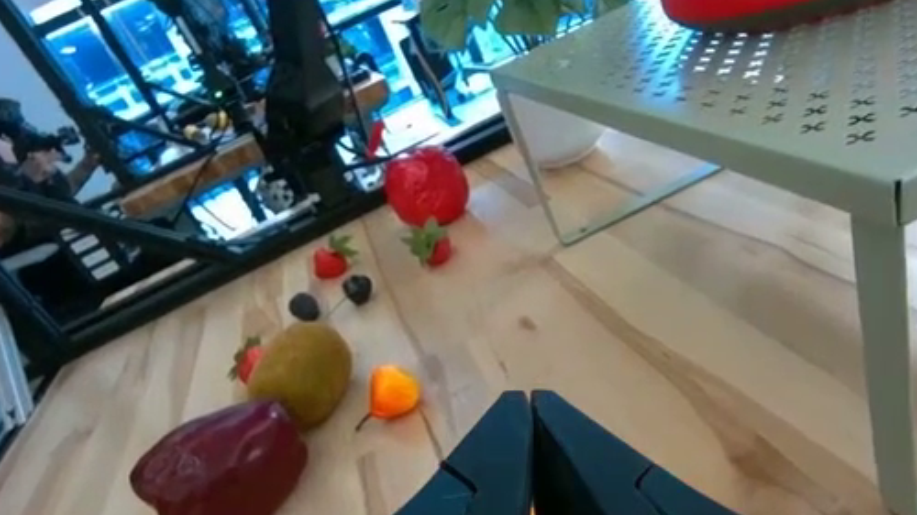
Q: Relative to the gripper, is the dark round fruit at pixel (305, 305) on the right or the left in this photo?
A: left
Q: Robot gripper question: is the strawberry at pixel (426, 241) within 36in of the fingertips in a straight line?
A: yes
